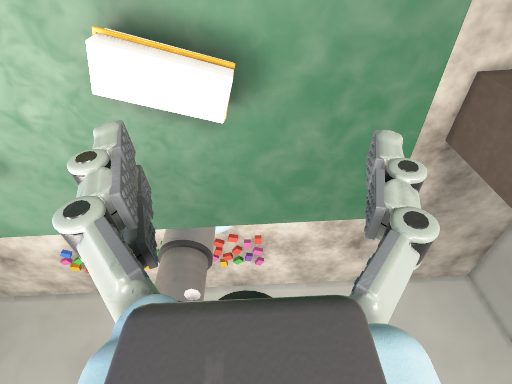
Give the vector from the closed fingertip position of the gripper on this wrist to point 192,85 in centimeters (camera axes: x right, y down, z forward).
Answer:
(-5.9, -8.1, 12.3)

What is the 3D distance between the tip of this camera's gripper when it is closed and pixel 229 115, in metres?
0.208

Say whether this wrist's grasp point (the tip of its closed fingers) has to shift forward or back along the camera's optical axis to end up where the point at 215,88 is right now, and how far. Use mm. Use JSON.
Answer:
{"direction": "forward", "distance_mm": 125}

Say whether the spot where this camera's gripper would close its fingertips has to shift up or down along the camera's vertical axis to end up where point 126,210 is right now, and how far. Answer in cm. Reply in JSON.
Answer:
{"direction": "down", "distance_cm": 2.7}

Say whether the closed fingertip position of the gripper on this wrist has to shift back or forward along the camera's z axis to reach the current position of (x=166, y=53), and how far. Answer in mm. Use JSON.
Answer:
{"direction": "forward", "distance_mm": 120}

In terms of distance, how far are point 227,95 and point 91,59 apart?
0.407ft

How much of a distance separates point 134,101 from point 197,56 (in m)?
0.076

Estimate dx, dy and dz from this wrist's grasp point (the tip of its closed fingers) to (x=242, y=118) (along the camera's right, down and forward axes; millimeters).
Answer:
(-15, -69, 196)

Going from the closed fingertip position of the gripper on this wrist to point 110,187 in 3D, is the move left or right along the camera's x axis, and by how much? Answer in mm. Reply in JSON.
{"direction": "left", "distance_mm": 48}

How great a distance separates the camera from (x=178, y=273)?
2.406 ft

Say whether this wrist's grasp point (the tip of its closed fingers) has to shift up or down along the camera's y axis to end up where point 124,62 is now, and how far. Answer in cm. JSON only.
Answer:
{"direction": "up", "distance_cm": 9.6}

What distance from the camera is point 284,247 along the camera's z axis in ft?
5.730

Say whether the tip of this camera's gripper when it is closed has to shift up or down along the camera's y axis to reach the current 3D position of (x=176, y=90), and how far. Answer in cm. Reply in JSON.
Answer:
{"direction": "up", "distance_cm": 7.8}

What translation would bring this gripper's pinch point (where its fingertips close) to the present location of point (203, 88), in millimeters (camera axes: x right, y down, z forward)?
(-49, -79, 125)

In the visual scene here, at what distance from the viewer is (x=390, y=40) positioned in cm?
28.6

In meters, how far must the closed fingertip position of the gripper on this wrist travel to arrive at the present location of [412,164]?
0.073

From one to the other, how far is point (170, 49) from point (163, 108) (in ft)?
0.181

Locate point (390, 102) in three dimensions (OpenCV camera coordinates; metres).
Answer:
(0.160, -0.106, 0.331)

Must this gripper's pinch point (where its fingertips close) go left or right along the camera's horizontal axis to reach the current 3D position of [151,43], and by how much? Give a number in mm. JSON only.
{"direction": "left", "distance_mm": 96}

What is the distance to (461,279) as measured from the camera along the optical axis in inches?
78.47
